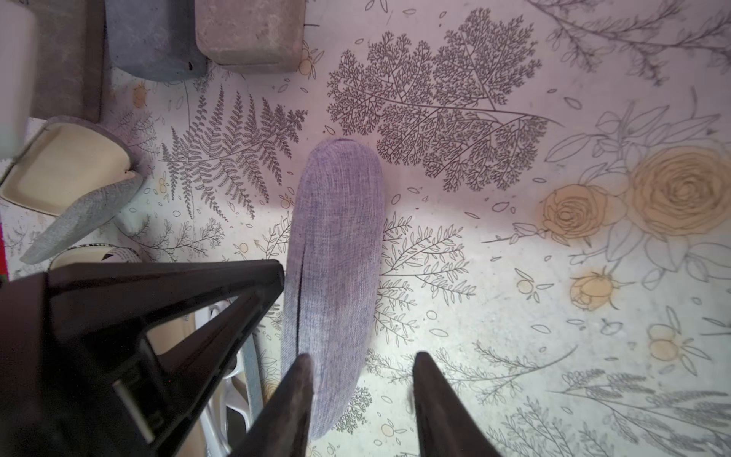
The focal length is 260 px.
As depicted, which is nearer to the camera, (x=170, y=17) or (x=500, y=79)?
(x=500, y=79)

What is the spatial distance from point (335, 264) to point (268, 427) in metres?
0.064

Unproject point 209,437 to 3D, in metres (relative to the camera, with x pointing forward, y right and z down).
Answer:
(0.200, -0.119, 0.154)

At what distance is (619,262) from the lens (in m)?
0.132

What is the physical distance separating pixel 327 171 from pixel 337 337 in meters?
0.075

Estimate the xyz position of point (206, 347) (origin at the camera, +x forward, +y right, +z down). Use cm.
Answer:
(11.1, -6.7, 4.9)

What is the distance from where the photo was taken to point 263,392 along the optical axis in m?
0.224

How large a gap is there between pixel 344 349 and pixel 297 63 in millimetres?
178

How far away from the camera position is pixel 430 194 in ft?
0.530

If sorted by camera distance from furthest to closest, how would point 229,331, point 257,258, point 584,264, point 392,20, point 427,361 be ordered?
point 257,258
point 392,20
point 584,264
point 229,331
point 427,361

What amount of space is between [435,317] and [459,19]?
16.8cm

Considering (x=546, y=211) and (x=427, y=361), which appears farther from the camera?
(x=546, y=211)

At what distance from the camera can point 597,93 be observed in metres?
0.128

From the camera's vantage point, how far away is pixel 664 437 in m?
0.132

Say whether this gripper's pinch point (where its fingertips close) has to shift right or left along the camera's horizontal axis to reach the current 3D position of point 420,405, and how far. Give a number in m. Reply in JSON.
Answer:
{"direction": "right", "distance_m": 0.019}

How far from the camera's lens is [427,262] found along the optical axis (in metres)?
0.166

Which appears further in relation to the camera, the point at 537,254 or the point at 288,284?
the point at 537,254

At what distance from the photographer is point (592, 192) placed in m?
0.133

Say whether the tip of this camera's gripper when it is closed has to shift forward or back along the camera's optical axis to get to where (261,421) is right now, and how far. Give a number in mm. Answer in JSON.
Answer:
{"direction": "back", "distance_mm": 31}

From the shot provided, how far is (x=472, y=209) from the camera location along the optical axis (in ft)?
0.504

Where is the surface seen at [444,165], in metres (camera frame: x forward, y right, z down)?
(0.157, 0.051, -0.035)

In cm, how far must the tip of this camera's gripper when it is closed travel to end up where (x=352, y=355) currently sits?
5.3

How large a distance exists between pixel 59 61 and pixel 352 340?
1.068ft

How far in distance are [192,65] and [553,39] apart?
0.245 m

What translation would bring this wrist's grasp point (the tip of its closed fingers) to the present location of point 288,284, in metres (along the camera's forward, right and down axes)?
(0.023, -0.035, -0.026)

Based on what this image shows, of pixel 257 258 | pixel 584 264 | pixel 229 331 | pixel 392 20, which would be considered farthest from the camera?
pixel 257 258

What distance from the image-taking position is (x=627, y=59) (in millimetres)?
123
